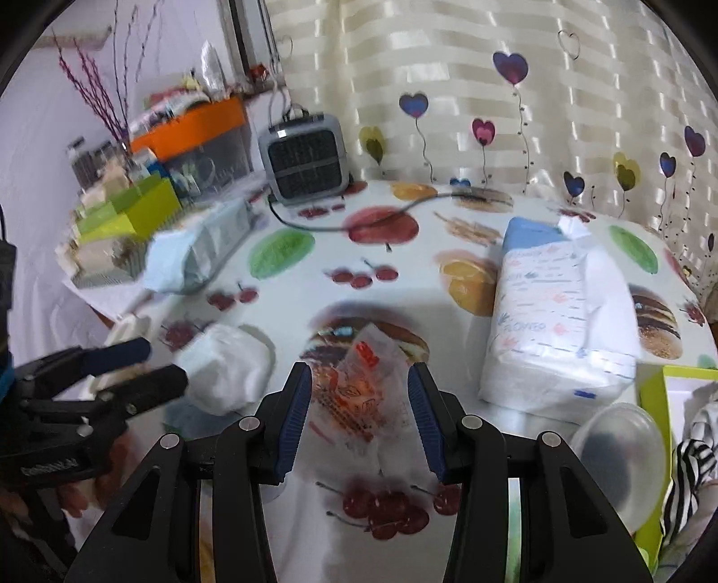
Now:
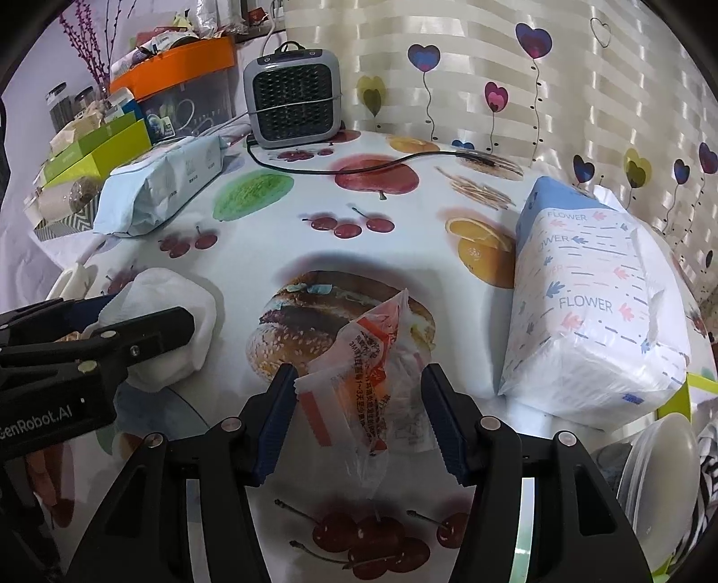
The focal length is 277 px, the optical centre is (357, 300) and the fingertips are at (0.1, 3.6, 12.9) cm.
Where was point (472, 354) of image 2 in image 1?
[458, 370]
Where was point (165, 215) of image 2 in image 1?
[209, 274]
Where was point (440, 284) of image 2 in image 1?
[435, 318]
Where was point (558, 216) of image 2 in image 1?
[517, 256]
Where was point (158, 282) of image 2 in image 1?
[225, 336]
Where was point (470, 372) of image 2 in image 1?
[457, 385]
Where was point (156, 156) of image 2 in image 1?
[195, 224]
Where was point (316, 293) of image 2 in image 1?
[340, 335]
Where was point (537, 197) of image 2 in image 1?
[506, 239]
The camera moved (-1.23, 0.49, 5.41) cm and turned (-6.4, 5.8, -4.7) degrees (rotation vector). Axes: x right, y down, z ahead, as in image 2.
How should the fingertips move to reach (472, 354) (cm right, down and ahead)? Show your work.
Match in image 1: (458, 370)
Lens distortion: small
With the camera's turn undone = (458, 370) rotated by (6.4, -5.8, 4.7) degrees = (421, 343)
Shift in x = 421 - 472 = -51 px
Pixels from centre = 421 - 357 = 64 px
Depth = (focal length * move right - pixels from centre * move ahead) / shift = (277 * (-1.23) - 64 * 5.41) / (-51) = (-340.71 - 346.24) / (-51) = -686.95 / (-51) = 13.5 cm
Right of the camera ~ 6.1 cm
Down from the camera ~ 2.8 cm
Offset = (right, down, depth) - fingertips = (6.1, 2.8, 13.5) - (0.1, 3.6, 12.9) = (6.0, -0.8, 0.6) cm
Between the fingers? no
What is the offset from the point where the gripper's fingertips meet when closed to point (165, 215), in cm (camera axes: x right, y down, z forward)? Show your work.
Match in image 1: (209, 274)
Lens distortion: too large to triangulate
Depth by eye ~ 20.6 cm
Right of the camera ~ -18.1 cm
Down from the camera ~ -8.1 cm
Offset = (right, down, depth) - fingertips = (-18.1, -8.1, 20.6) - (0.1, 3.6, 12.9) = (-18.2, -11.7, 7.7) cm
Between the fingers? no
